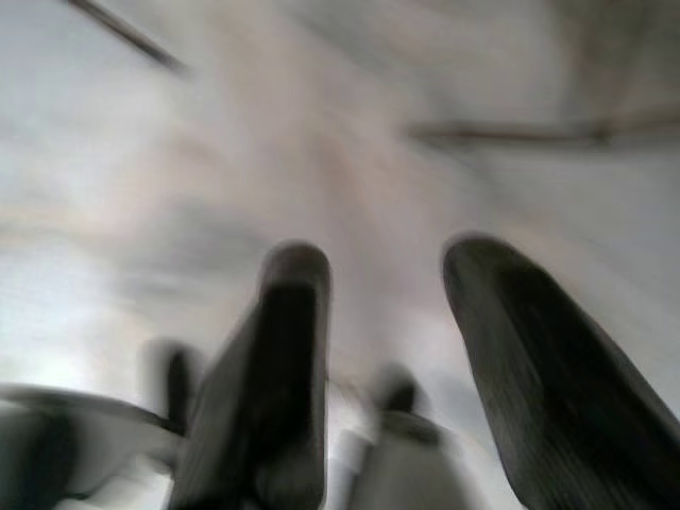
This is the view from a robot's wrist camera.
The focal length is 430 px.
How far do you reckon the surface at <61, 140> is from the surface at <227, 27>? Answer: About 37.3 centimeters.
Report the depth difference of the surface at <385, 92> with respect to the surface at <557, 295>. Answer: About 68.1 centimeters.
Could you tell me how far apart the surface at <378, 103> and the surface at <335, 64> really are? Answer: About 10.8 centimeters.
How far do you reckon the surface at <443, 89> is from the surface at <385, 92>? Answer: About 10.1 centimeters.
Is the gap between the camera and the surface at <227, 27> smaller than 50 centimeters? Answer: Nope.
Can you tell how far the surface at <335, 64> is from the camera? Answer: About 76.4 centimeters.
